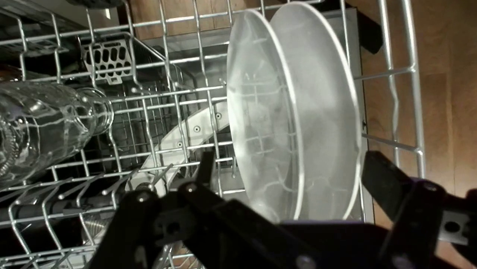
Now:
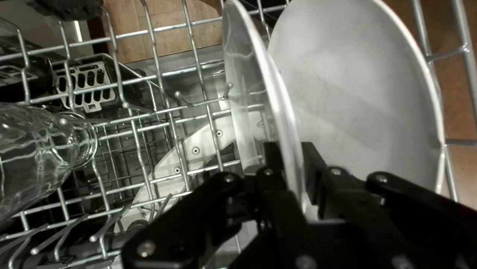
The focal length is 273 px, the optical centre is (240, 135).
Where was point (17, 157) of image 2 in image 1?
[49, 123]
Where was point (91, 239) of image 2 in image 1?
[103, 192]
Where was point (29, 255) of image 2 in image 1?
[57, 200]
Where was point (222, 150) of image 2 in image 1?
[220, 130]
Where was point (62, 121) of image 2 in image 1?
[84, 99]
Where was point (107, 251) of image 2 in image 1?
[117, 204]
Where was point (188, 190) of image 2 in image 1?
[187, 162]
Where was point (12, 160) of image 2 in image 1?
[45, 126]
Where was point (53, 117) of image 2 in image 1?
[77, 94]
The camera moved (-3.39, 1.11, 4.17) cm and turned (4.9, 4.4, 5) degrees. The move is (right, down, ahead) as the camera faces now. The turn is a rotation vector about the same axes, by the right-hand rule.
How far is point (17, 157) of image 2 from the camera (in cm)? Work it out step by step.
Match in image 1: (49, 123)
Lens distortion: small
Corrected for the turn = (49, 123) rotated by (-4.9, -4.4, -5) degrees = (16, 165)
Shift in y = 165 - 157 = 8 px, too small to triangulate
Depth ≈ 16.0 cm
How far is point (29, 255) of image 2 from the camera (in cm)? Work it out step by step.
Match in image 1: (57, 200)
Lens distortion: small
Corrected for the turn = (57, 200) rotated by (-4.9, -4.4, -5) degrees = (27, 248)
Shift in y = 248 - 255 = -7 px, too small to triangulate
Depth ≈ 27.4 cm
